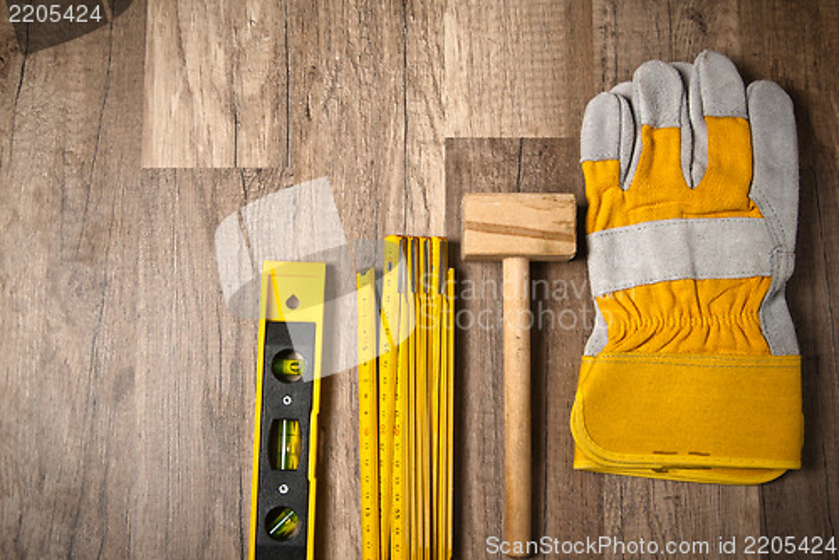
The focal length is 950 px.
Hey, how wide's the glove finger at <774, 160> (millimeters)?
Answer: 27 millimeters
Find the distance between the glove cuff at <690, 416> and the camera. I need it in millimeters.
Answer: 570 millimeters
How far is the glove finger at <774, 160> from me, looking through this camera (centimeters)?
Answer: 58.6 centimeters
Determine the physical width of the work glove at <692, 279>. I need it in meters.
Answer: 0.121 meters
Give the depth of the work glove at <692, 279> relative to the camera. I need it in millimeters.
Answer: 576 millimeters
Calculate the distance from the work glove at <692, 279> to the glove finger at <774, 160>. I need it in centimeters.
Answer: 9.1 centimeters
